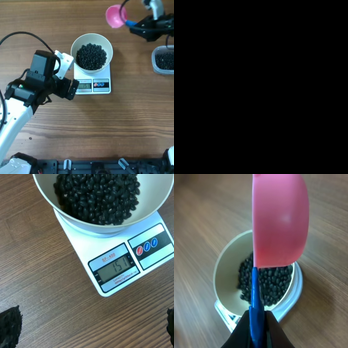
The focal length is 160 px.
what's the side-to-side gap from the fingers to the display @ [113, 270]
A: left 2.4 centimetres
B: right 2.4 centimetres
B
remaining end effector advance to the display @ [113, 270]?
A: 14.3 centimetres
B: 20.5 centimetres
A
